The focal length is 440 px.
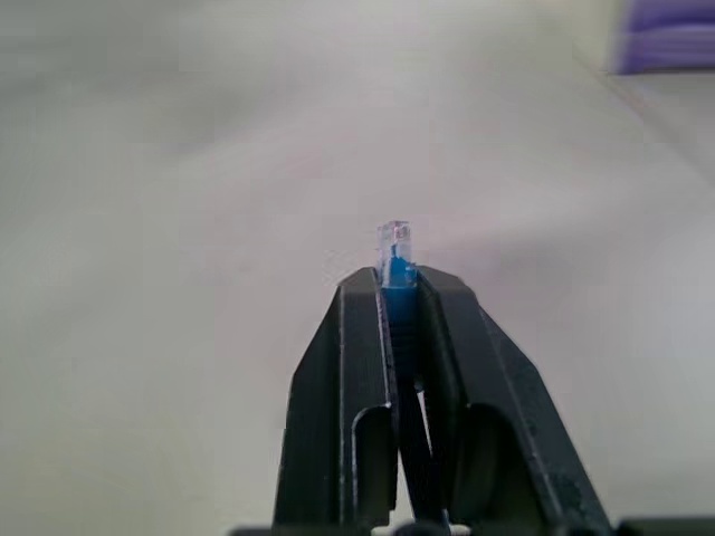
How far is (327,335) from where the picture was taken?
7.0 centimetres

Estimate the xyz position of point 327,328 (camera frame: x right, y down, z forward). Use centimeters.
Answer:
(-0.4, 1.0, 7.1)

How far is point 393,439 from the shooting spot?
62 mm

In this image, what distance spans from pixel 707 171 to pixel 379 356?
15.2 cm

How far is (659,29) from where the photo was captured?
18.3cm

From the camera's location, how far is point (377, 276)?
8.8 cm

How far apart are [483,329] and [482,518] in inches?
1.06

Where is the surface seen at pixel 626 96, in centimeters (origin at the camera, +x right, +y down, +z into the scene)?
(11.0, -6.9, 17.5)

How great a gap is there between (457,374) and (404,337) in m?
0.023

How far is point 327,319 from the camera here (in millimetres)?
74

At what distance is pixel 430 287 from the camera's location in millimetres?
78

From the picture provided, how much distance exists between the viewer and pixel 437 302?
0.073 meters

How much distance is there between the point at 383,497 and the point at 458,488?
0.011m

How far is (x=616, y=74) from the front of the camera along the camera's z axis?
182mm
